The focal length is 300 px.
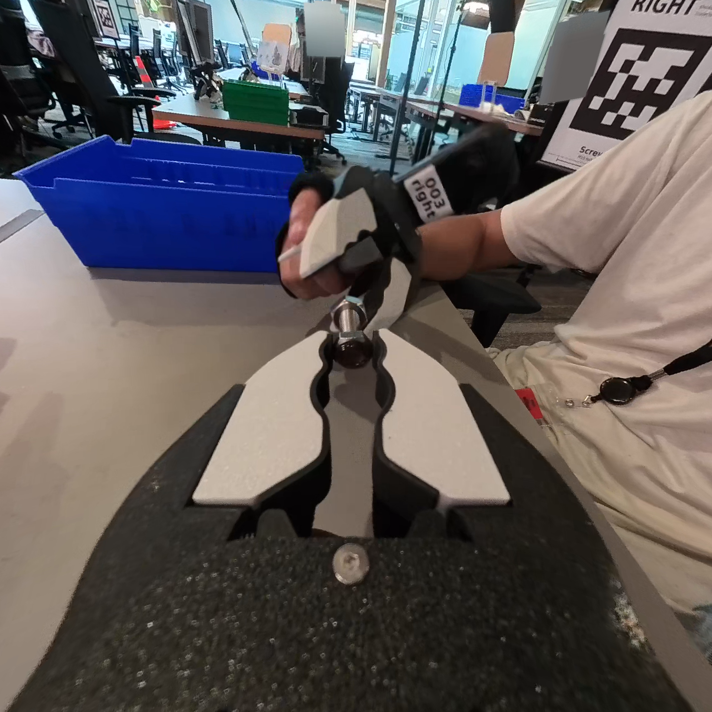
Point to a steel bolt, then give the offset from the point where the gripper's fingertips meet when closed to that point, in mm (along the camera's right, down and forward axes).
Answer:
(348, 323), offset (-2, -5, -9)

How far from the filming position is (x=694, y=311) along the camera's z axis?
300mm

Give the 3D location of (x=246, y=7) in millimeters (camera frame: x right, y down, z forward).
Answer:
(-1571, -5016, 4296)

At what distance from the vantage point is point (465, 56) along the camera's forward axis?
3178 millimetres

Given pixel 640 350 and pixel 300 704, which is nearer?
pixel 300 704

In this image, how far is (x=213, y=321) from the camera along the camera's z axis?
324 mm

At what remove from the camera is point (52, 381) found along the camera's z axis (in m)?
0.25

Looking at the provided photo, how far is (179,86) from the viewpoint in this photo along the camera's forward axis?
16.176 ft

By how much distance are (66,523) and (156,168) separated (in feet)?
1.65

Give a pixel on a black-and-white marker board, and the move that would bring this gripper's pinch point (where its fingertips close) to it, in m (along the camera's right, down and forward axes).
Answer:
(635, 85), offset (0.534, -0.507, 0.426)

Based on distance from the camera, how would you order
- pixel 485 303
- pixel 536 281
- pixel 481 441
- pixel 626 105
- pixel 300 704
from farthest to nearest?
pixel 536 281 > pixel 626 105 > pixel 485 303 > pixel 481 441 > pixel 300 704

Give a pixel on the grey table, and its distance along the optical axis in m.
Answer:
[115, 385], 0.251 m

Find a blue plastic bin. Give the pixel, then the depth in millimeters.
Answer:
(165,208), 327 millimeters

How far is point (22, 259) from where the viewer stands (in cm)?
36.2

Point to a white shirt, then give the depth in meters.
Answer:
(616, 308), 0.367 meters

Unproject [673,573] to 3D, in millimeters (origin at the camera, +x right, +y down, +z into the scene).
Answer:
(309, 212, 290)

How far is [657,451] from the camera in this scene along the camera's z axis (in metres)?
0.31

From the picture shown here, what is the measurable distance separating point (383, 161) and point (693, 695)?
5.03 meters

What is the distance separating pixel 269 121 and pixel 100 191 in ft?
4.74

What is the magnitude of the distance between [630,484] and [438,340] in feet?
0.81

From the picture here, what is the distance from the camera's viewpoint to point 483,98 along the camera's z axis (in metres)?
2.09

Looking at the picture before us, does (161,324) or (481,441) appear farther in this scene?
(161,324)
